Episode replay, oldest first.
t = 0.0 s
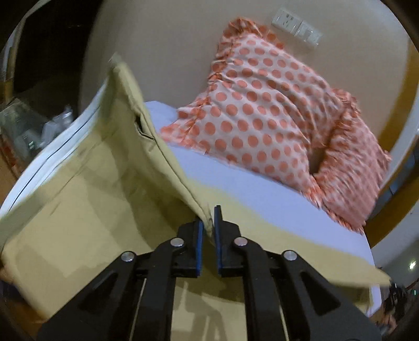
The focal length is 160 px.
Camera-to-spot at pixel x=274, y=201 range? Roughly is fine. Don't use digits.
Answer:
thirty-five centimetres
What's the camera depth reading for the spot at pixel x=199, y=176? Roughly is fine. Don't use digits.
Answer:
thirty-one centimetres
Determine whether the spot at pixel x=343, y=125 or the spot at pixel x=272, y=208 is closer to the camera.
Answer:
the spot at pixel x=272, y=208
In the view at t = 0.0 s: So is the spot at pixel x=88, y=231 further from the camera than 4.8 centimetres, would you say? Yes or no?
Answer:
yes
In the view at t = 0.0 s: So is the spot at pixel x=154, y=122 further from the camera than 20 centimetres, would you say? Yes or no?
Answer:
yes
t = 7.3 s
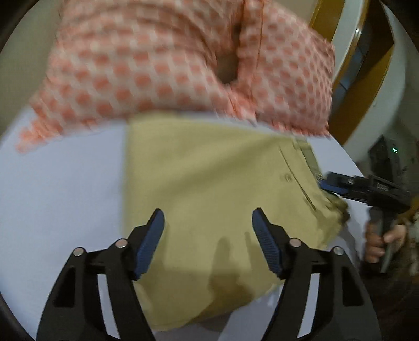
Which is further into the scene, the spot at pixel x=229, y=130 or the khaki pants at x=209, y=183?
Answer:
the spot at pixel x=229, y=130
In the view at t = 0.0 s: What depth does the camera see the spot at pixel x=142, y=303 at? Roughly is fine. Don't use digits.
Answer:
four centimetres
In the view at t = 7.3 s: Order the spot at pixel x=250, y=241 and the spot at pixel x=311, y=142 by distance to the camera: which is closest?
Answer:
the spot at pixel x=250, y=241
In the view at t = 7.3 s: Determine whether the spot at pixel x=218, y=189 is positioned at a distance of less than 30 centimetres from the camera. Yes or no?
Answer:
yes
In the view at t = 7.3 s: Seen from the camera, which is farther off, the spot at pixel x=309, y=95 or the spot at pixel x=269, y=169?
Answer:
the spot at pixel x=309, y=95
